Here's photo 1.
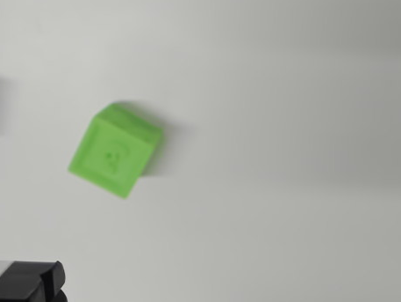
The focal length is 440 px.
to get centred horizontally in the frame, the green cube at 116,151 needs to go right.
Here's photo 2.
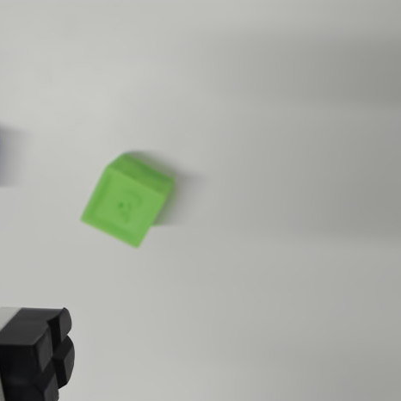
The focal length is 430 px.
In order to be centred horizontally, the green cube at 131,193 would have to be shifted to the right.
